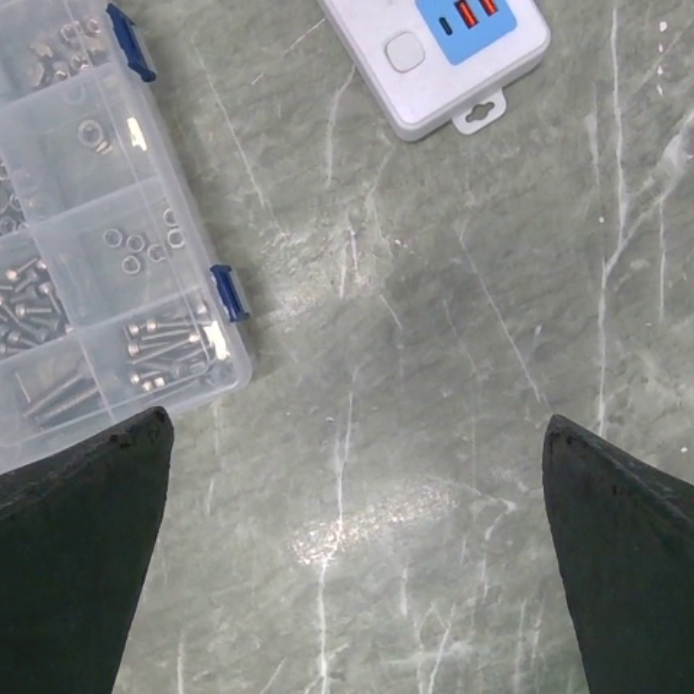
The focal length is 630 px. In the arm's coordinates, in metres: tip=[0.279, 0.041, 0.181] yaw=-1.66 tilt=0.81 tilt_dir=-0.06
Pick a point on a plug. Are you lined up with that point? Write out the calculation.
Plug: at (461, 35)
Spot straight below the gripper: (382, 360)
Error right in the picture: about 0.035 m
Error up in the picture: about 0.147 m
Picture right, in the arm's axes = (cos(yaw), sin(yaw)) = (cos(-1.66), sin(-1.66)) = (-0.089, -0.996)
Picture up, in the arm's axes = (-sin(yaw), cos(yaw)) = (0.996, -0.089)
Move = error right * picture right + error up * picture up = 0.035 * (-0.089, -0.996) + 0.147 * (0.996, -0.089) = (0.143, -0.048) m
Target = tip + move = (0.279, 0.041) + (0.143, -0.048) = (0.422, -0.007) m
Length of the move = sqrt(0.143^2 + (-0.048)^2) = 0.151 m
Lined up (within 0.02 m)? 0.151 >= 0.02, so no
